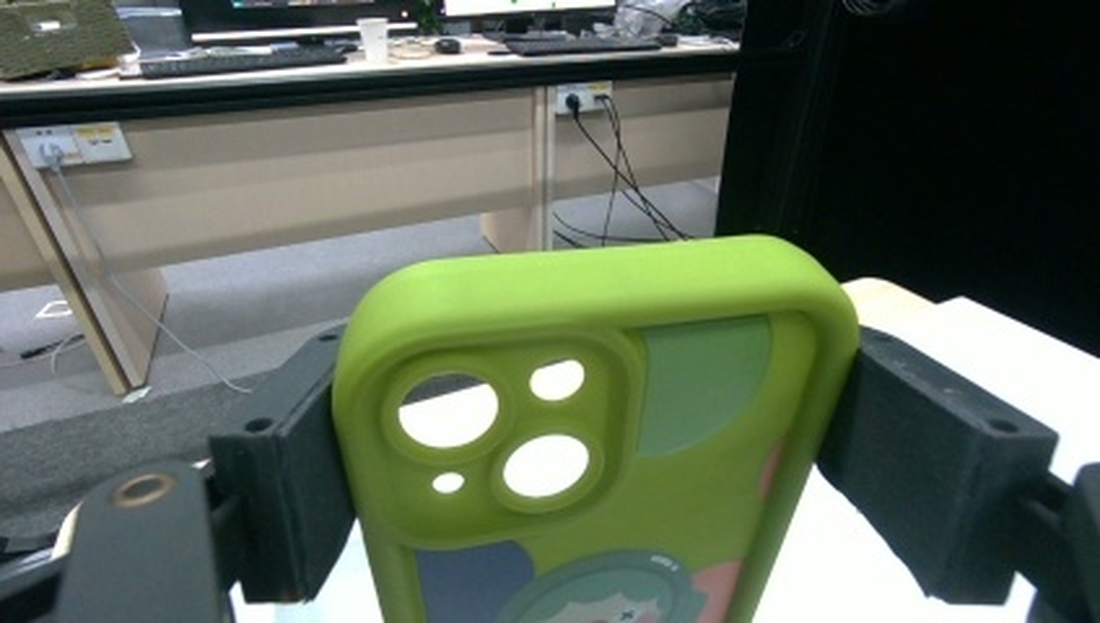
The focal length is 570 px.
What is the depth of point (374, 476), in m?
0.079
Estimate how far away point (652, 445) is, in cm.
8.6
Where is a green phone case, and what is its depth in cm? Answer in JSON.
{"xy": [600, 512], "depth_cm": 9.1}
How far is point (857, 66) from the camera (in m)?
1.240
